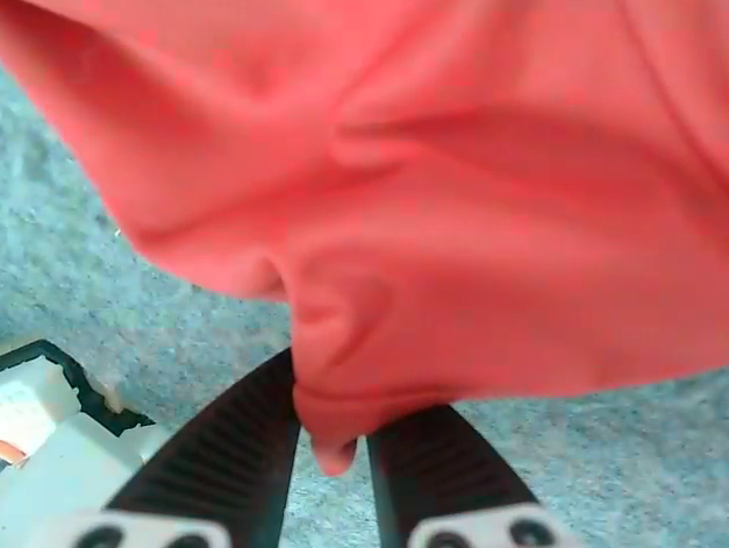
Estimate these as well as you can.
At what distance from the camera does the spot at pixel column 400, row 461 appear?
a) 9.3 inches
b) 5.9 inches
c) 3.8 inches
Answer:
c) 3.8 inches
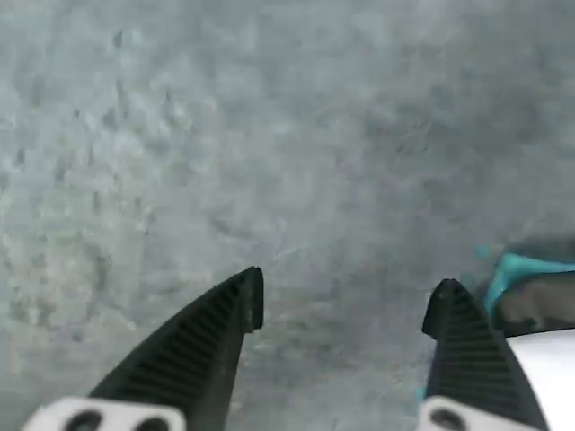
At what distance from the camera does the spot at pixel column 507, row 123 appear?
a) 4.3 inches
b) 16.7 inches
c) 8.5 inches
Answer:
c) 8.5 inches
